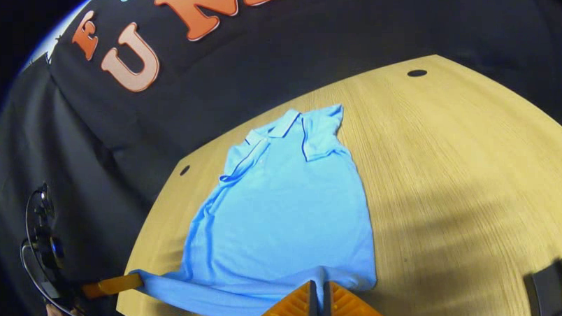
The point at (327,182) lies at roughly 325 mm from the camera.
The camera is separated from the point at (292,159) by 426 mm.
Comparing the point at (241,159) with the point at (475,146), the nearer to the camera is the point at (475,146).
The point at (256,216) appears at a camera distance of 345 mm.
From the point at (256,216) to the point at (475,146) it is 353 mm.
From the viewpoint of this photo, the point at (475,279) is 110 mm away.
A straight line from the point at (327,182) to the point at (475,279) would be 248 mm long.
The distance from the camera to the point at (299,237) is 266 mm.
